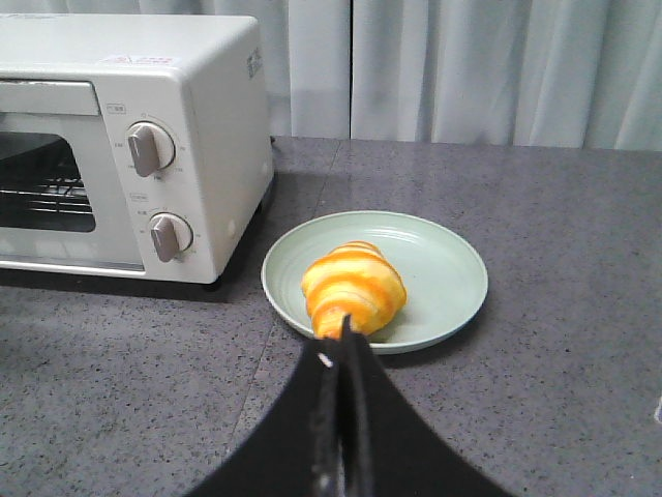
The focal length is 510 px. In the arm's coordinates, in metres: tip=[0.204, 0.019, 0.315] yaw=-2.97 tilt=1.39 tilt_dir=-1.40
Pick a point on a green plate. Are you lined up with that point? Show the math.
Green plate: at (442, 271)
Spot straight below the gripper: below the picture
Gap right in the picture ≈ 0.095 m
Gap up in the picture ≈ 0.305 m
Picture right, in the arm's axes = (cos(yaw), sin(yaw)) = (cos(-2.97), sin(-2.97)) = (-0.985, -0.171)
Picture up, in the arm's axes = (-sin(yaw), cos(yaw)) = (0.171, -0.985)
Move = gap right * picture right + gap up * picture up = 0.095 * (-0.985, -0.171) + 0.305 * (0.171, -0.985) = (-0.041, -0.317) m
New position = tip + move = (0.204, 0.019) + (-0.041, -0.317) = (0.163, -0.298) m
Length of the move = sqrt((-0.041)^2 + (-0.317)^2) = 0.320 m
Lined up (within 0.02 m)? 0.320 >= 0.02, so no
